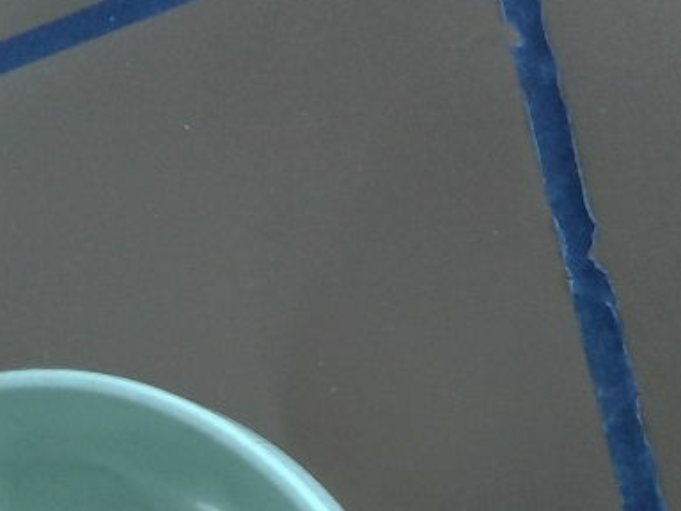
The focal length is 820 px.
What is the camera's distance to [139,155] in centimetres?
24.5

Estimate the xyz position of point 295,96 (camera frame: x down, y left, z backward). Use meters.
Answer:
(-0.044, 0.013, -0.230)

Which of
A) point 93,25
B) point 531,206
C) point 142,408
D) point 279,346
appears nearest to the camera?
point 142,408

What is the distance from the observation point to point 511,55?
211 mm

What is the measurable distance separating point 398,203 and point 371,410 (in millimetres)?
57

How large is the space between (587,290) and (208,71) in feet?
0.401

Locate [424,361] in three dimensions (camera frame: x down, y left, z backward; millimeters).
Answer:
(28, -22, -217)

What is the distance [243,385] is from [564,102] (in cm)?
11.6

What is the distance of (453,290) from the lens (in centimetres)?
21.5

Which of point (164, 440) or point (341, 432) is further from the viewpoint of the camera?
point (341, 432)

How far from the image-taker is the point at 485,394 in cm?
21.2

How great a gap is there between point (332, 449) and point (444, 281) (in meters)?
0.056

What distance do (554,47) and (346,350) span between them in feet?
0.314

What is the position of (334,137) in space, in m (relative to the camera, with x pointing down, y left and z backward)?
(-0.032, 0.002, -0.226)

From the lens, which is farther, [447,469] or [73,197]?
[73,197]

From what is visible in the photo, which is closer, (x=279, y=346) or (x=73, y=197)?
(x=279, y=346)

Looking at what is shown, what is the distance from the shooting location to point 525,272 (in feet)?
0.685

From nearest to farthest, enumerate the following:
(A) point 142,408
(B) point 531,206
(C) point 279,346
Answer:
(A) point 142,408 → (B) point 531,206 → (C) point 279,346

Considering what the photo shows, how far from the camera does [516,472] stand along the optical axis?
0.684 ft

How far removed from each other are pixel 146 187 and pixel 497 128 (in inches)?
4.09

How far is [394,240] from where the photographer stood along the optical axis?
0.220 m

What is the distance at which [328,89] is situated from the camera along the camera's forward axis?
0.227m

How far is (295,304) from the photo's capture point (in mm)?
229
